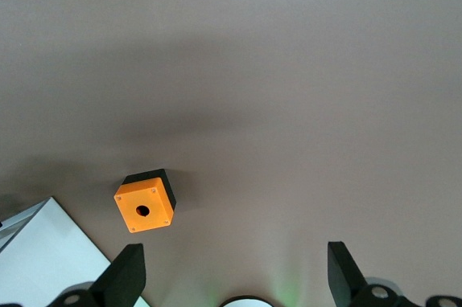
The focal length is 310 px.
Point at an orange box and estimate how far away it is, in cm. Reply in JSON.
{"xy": [145, 198], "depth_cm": 50.0}
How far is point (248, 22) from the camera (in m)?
0.47
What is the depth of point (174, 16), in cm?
45.8
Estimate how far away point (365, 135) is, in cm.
55.1
